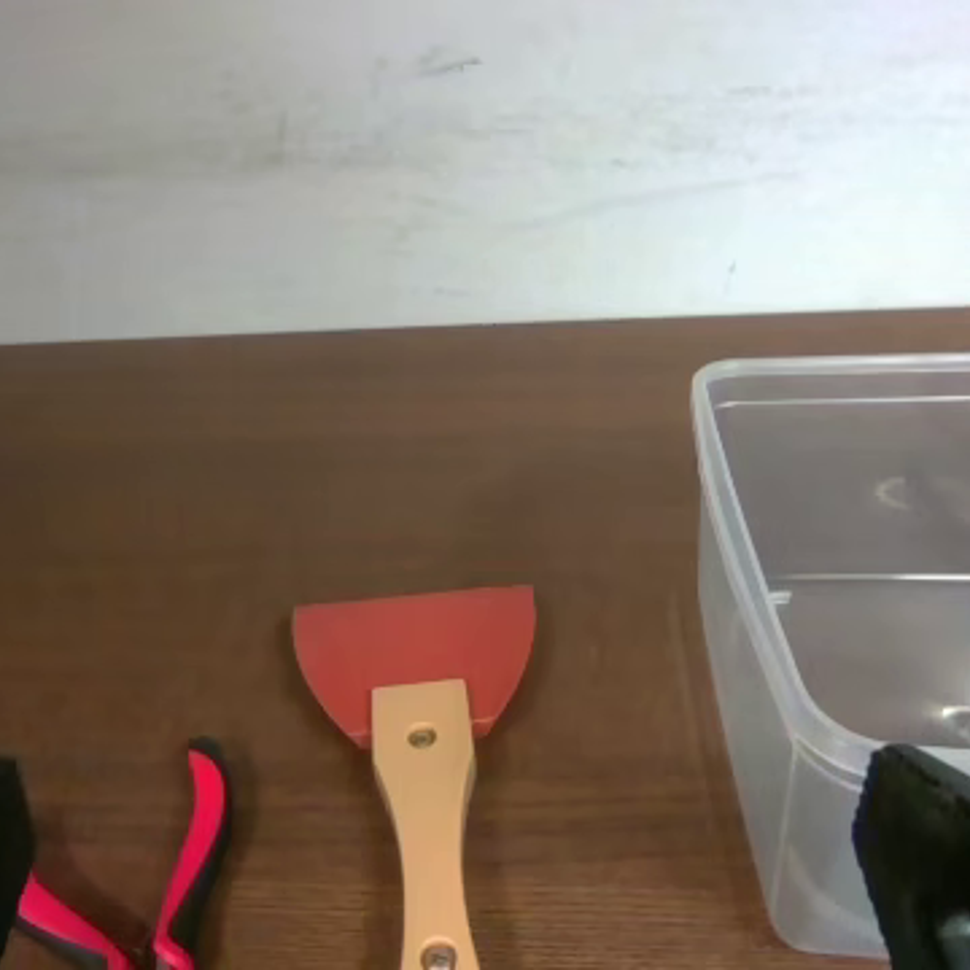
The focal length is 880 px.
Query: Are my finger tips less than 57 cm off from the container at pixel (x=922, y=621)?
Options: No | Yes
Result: Yes
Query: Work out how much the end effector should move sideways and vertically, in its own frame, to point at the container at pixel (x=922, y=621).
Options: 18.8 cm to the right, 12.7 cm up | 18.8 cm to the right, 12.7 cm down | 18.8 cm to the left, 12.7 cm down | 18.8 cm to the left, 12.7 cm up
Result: 18.8 cm to the right, 12.7 cm down
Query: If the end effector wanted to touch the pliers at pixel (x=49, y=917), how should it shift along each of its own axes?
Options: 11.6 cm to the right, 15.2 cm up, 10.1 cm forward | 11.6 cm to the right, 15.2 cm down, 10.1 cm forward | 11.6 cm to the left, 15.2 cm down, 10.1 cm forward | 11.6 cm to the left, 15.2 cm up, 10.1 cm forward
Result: 11.6 cm to the left, 15.2 cm down, 10.1 cm forward
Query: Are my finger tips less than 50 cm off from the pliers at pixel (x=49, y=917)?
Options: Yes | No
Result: Yes
